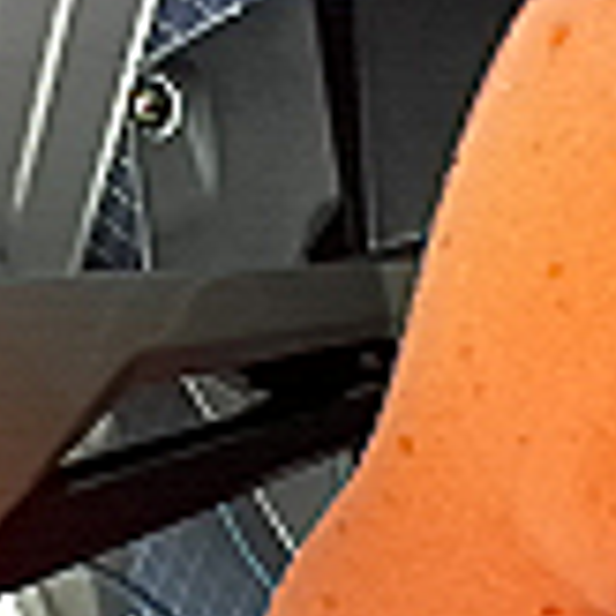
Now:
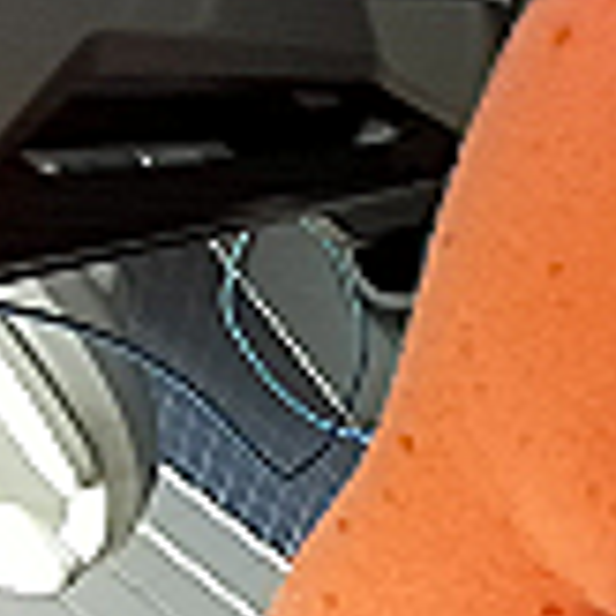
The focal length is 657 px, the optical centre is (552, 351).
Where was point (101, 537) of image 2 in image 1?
out of view
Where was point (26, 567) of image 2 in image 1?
out of view
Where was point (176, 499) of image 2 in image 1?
out of view
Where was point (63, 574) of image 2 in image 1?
out of view
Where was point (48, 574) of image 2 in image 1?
out of view
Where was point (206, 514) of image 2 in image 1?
out of view
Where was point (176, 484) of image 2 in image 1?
out of view
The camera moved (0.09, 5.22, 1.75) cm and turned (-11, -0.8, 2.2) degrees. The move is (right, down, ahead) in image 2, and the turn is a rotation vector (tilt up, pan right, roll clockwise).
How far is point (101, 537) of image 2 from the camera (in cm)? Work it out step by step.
Same point in image 1: out of view, so can't triangulate
Estimated depth ≈ 61.4 cm
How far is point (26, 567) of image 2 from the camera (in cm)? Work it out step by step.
Same point in image 1: out of view, so can't triangulate
Estimated depth ≈ 64.7 cm
